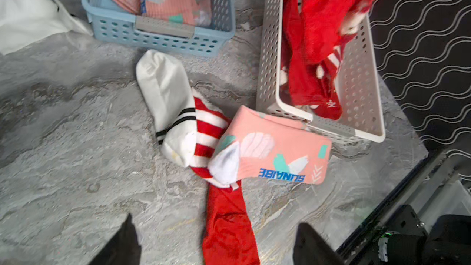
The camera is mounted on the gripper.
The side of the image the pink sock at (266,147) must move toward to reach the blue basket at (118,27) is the left.
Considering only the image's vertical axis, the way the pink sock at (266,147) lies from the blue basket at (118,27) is down.
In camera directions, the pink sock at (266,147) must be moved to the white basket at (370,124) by 19.5 cm right, 2.3 cm up and 7.7 cm forward.
